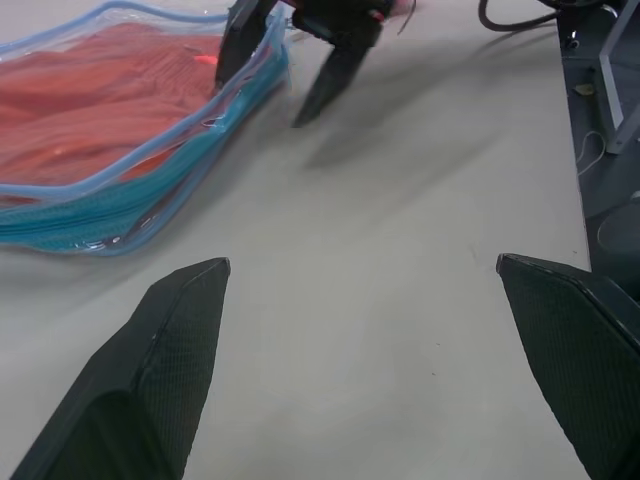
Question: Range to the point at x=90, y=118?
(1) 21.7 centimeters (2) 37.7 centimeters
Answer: 1

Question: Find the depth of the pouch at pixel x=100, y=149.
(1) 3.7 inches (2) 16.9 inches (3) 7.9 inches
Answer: 3

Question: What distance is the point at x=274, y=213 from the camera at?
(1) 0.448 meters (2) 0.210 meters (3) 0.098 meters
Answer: 2

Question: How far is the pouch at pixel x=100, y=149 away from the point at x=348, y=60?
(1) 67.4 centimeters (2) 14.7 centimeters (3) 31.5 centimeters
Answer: 2

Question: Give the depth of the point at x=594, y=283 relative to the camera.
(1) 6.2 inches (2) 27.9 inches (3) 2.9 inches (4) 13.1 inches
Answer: 3

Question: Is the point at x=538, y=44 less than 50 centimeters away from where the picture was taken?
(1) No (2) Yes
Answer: 2

